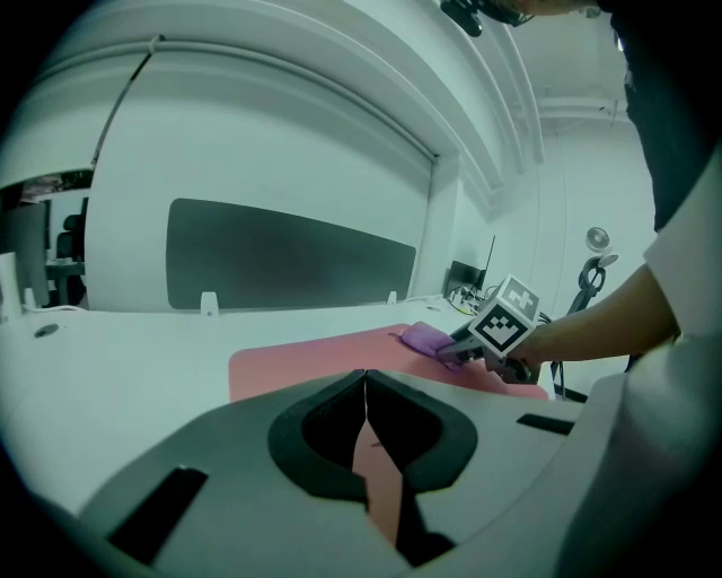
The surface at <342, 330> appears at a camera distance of 392 mm.
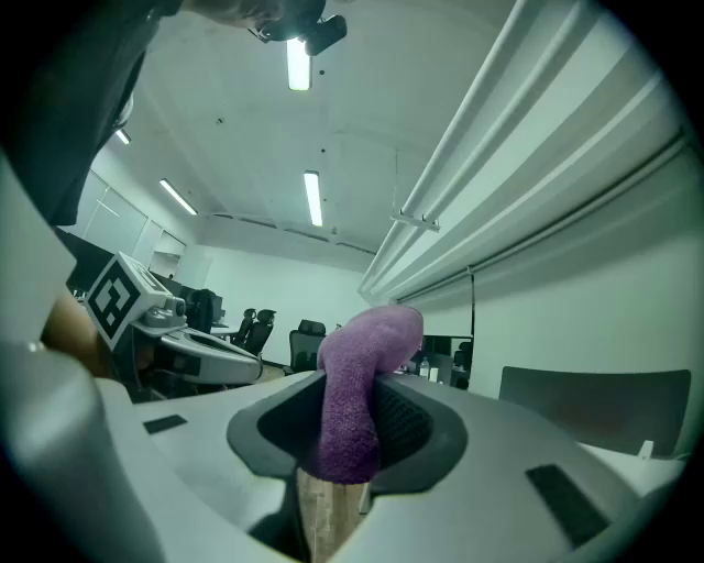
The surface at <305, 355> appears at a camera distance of 1810 mm.
